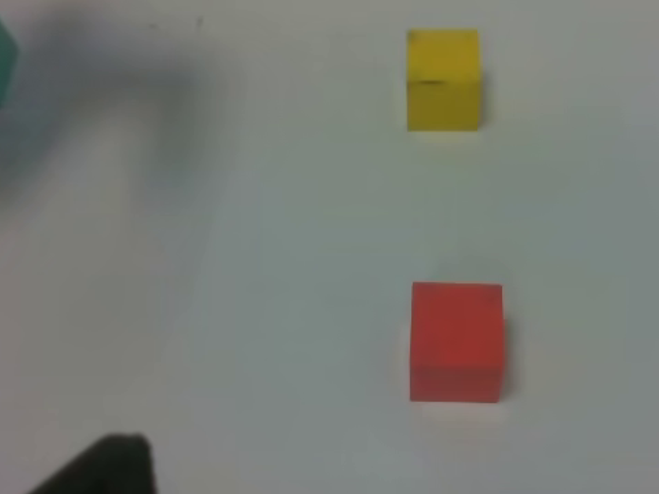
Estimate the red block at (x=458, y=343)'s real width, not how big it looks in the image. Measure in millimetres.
Just about 40 millimetres.

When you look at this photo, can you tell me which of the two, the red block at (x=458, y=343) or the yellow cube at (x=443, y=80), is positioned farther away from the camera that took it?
I think the yellow cube.

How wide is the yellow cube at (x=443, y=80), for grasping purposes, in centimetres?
The yellow cube at (x=443, y=80): about 3.9 centimetres.

